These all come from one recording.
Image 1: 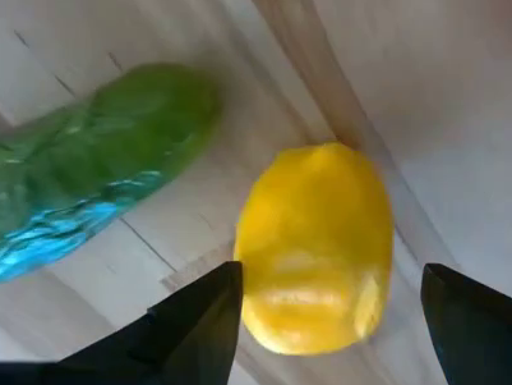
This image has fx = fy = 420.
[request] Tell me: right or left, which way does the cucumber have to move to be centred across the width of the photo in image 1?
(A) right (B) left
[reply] A
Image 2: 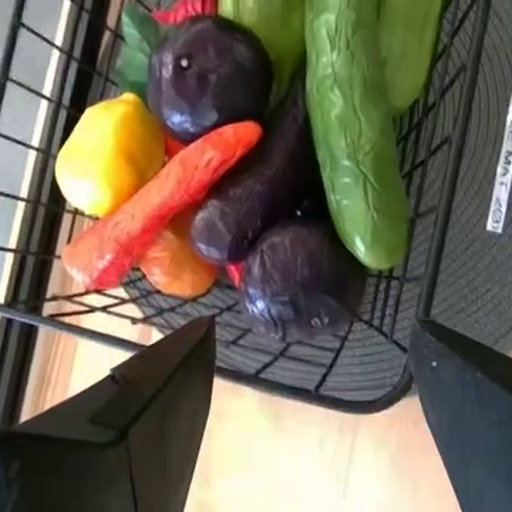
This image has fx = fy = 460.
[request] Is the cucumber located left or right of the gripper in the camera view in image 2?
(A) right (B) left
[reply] A
